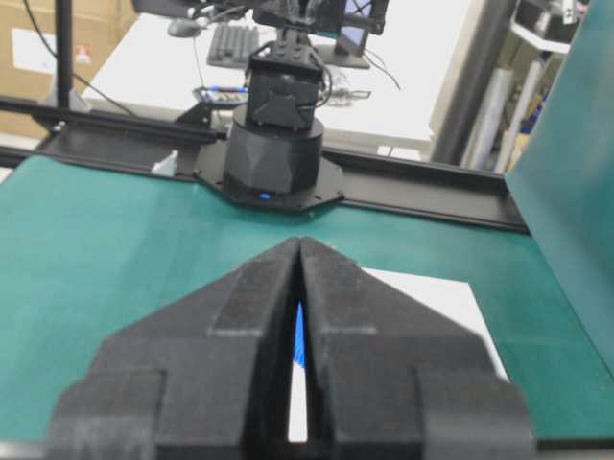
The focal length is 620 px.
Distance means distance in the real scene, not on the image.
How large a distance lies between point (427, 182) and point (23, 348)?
530 millimetres

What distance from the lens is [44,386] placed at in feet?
1.474

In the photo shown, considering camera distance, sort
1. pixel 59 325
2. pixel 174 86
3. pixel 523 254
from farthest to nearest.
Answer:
pixel 174 86, pixel 523 254, pixel 59 325

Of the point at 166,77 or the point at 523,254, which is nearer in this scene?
the point at 523,254

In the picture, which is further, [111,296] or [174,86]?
[174,86]

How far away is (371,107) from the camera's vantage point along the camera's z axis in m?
1.111

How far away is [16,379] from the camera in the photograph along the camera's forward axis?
1.487 feet

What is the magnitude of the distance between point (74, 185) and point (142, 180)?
0.076 m

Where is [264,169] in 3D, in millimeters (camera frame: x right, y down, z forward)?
(-42, -76, 676)

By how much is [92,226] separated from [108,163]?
138 mm

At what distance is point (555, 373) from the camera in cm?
52.8

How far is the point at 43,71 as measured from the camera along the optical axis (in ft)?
6.567

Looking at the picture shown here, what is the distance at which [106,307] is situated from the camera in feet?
1.738

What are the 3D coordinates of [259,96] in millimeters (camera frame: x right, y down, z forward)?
(-44, -145, 633)

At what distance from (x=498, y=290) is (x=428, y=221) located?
13.7 cm

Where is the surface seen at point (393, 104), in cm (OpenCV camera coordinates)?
(16.4, -24.3, 112.8)

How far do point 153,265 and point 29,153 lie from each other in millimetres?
295

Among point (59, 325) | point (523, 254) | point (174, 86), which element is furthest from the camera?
point (174, 86)

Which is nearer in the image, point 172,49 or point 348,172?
point 348,172

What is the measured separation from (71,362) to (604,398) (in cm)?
42.4

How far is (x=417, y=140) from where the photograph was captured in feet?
3.313

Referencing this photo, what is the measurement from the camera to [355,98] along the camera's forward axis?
45.06 inches

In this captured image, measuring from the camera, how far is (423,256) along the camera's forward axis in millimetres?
667
